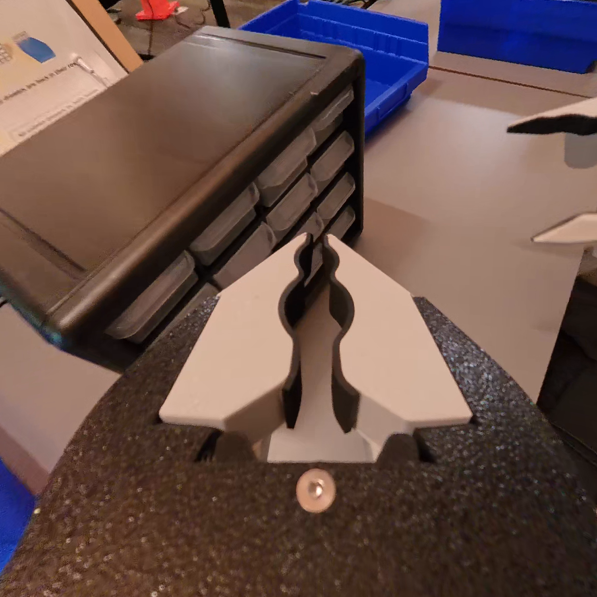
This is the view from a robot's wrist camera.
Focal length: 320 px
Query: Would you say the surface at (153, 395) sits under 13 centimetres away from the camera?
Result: Yes
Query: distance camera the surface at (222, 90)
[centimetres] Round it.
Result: About 21 centimetres
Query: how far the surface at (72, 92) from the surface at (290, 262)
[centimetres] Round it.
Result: About 44 centimetres
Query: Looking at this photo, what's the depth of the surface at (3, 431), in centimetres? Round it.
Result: About 36 centimetres
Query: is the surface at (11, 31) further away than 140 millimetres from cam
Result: Yes
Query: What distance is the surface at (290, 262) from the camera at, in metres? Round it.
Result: About 0.11 metres
